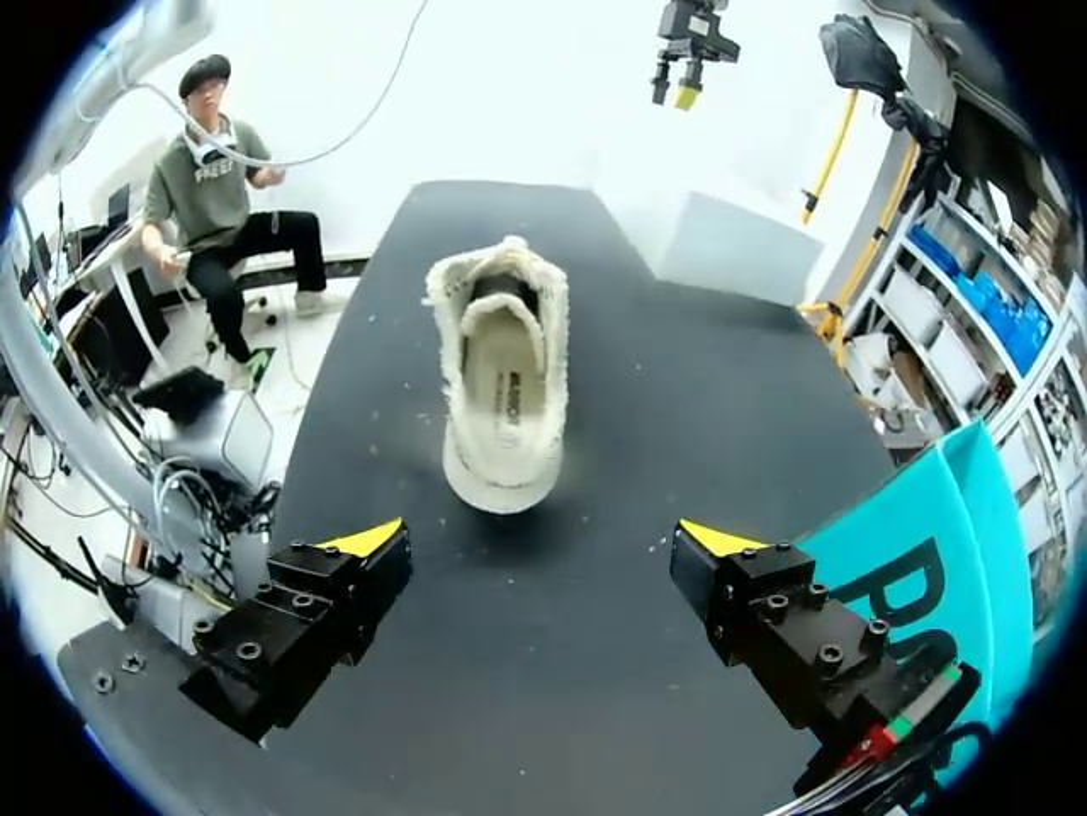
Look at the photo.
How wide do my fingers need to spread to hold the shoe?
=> Approximately 7.7cm
